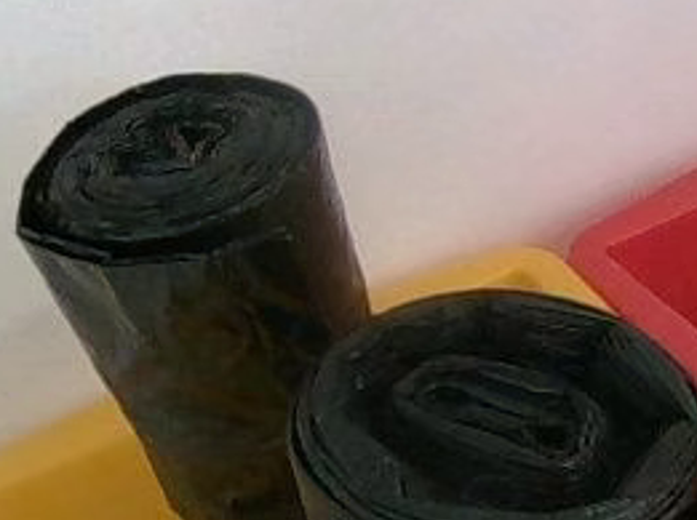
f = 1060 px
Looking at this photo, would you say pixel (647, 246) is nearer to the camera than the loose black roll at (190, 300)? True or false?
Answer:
False
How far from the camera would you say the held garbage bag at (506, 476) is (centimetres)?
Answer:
12.2 centimetres
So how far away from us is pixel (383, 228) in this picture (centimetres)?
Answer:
27.8 centimetres
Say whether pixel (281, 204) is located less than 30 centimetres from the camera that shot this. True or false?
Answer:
True
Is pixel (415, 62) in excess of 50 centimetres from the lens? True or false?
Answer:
False
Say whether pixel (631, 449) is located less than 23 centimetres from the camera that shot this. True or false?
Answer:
True
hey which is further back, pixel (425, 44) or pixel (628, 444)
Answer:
Pixel (425, 44)
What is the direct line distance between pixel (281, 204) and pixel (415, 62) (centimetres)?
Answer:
10.8 centimetres
